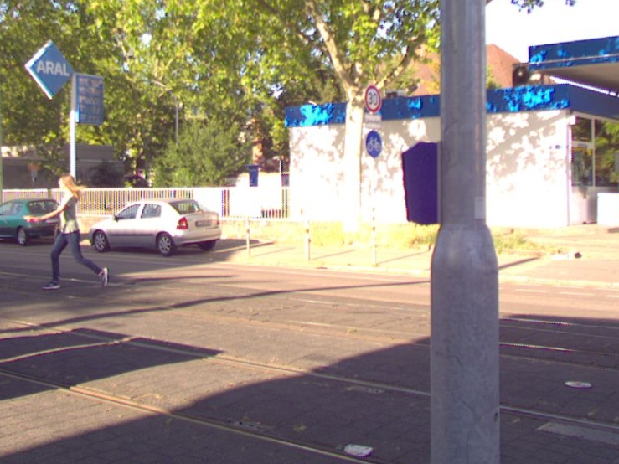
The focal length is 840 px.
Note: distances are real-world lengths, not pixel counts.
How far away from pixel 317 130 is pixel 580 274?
45.4 feet

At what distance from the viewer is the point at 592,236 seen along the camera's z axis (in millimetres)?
21998

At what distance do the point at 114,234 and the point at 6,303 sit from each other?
12206 millimetres

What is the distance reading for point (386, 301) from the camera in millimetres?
10688

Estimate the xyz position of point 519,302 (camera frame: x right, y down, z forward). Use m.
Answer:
(2.70, 0.88, 11.19)

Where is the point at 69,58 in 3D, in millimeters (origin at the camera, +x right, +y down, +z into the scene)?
(-9323, -6568, 31488)

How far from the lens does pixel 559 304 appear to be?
1093 cm

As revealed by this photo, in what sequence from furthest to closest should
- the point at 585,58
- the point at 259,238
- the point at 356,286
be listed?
the point at 259,238
the point at 585,58
the point at 356,286

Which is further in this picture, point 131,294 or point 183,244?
point 183,244

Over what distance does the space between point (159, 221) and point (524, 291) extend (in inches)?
417

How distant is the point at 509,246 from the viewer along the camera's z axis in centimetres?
1891

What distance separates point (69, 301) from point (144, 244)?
36.6 ft

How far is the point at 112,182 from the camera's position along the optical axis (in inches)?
2129

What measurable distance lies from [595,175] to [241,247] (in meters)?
10.7

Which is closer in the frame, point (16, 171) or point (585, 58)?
point (585, 58)

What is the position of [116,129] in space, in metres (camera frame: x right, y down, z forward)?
(-11.97, -6.20, 50.78)

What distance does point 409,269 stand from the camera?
57.0ft

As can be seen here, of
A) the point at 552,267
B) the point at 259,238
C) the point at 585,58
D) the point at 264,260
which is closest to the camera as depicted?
the point at 552,267

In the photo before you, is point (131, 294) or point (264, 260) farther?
point (264, 260)

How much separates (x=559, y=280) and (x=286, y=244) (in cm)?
871

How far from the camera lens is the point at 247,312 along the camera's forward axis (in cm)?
958

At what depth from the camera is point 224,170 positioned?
106 feet

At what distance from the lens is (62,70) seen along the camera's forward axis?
98.8ft
